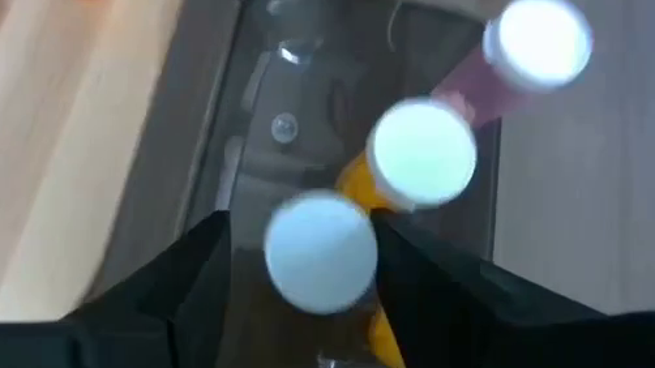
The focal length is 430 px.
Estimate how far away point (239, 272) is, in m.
0.161
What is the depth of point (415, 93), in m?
0.185
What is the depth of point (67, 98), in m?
0.179
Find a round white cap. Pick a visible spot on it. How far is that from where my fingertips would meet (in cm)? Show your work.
Where the fingertips would meet: pixel (311, 231), depth ≈ 10.9 cm
Round white cap: pixel (539, 37), depth ≈ 12.0 cm
Forward = object depth - fingertip depth = 12.0 - 10.9 = 1.1 cm
Right of the fingertips ≈ 6.6 cm
Down from the fingertips ≈ -5.3 cm
Distance = √(forward² + right² + down²) = √(1.1² + 6.6² + (-5.3)²) = 8.5 cm
